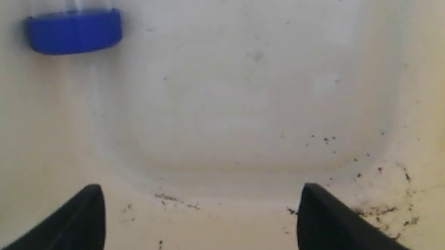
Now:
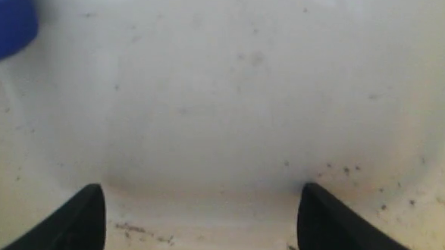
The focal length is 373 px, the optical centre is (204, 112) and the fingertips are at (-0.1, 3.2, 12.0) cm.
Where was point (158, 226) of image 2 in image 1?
[187, 195]
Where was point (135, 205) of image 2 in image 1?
[170, 178]
